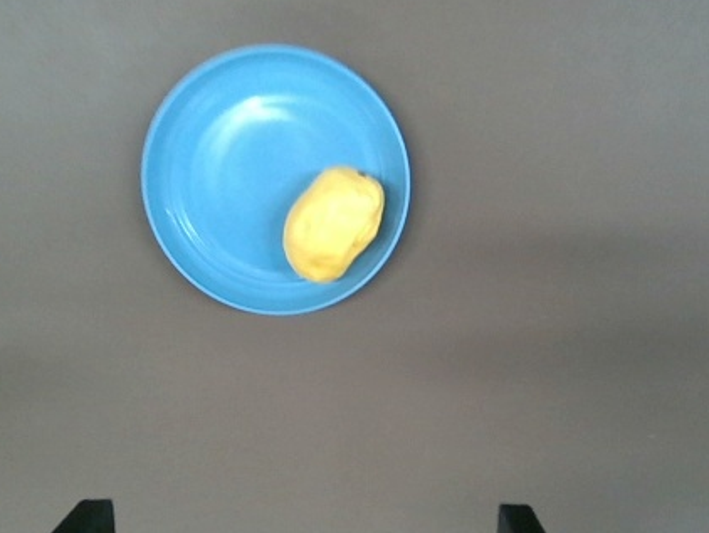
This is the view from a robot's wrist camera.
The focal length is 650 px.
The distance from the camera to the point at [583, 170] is 50.7 centimeters.
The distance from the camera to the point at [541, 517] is 57.3 centimeters.
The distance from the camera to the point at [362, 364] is 53.8 centimeters.
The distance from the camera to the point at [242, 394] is 54.3 centimeters.
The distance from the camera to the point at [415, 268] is 52.2 centimeters.
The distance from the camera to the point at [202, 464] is 55.6 centimeters.
